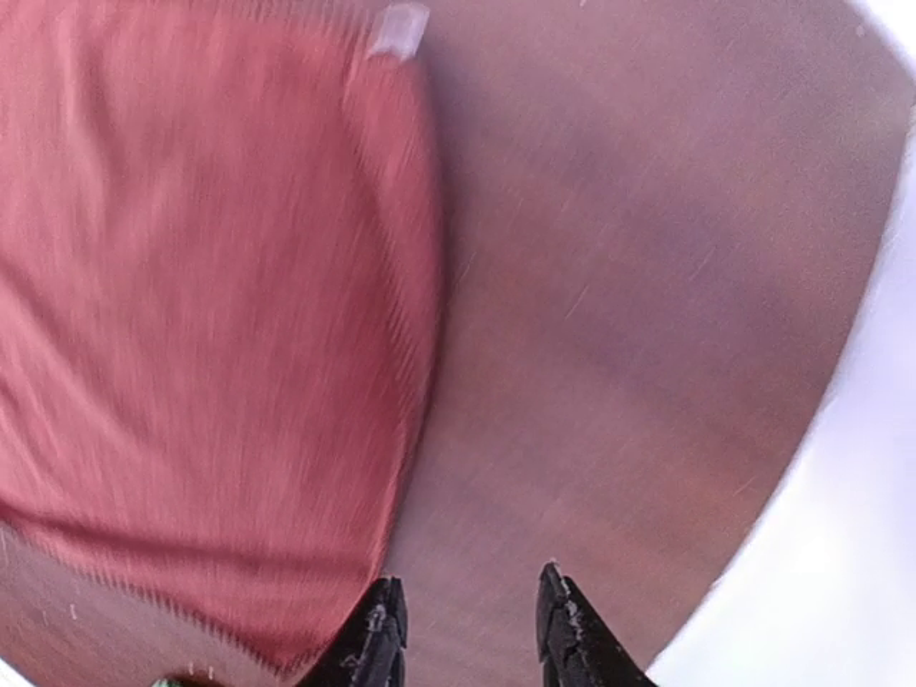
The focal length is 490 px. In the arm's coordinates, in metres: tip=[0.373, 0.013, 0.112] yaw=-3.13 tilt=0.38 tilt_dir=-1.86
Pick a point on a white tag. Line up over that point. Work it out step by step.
White tag: at (398, 29)
Spot straight below the gripper: (442, 463)
Gap right in the image ~ -0.015 m
Gap up in the image ~ 0.184 m
Image right, in the arm's axes = (cos(yaw), sin(yaw)) = (cos(-3.13), sin(-3.13)) = (-1.000, -0.012)
Image up, in the arm's axes = (-sin(yaw), cos(yaw)) = (0.012, -1.000)
Move = gap right * image right + gap up * image up = -0.015 * (-1.000, -0.012) + 0.184 * (0.012, -1.000) = (0.017, -0.184) m
Goal = tip + move = (0.373, 0.013) + (0.017, -0.184) = (0.390, -0.171) m
Distance to move = sqrt(0.017**2 + (-0.184)**2) = 0.185 m
Lined up to begin with (within 0.02 m)? 0.185 >= 0.02, so no
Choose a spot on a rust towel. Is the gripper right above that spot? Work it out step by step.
Rust towel: at (221, 222)
Spot straight below the gripper: (442, 463)
Gap right in the image ~ -0.088 m
Gap up in the image ~ 0.101 m
Image right, in the arm's axes = (cos(yaw), sin(yaw)) = (cos(-3.13), sin(-3.13)) = (-1.000, -0.012)
Image up, in the arm's axes = (-sin(yaw), cos(yaw)) = (0.012, -1.000)
Move = gap right * image right + gap up * image up = -0.088 * (-1.000, -0.012) + 0.101 * (0.012, -1.000) = (0.089, -0.100) m
Goal = tip + move = (0.373, 0.013) + (0.089, -0.100) = (0.462, -0.087) m
Distance to move = sqrt(0.089**2 + (-0.100)**2) = 0.134 m
Lined up (within 0.02 m)? 0.134 >= 0.02, so no
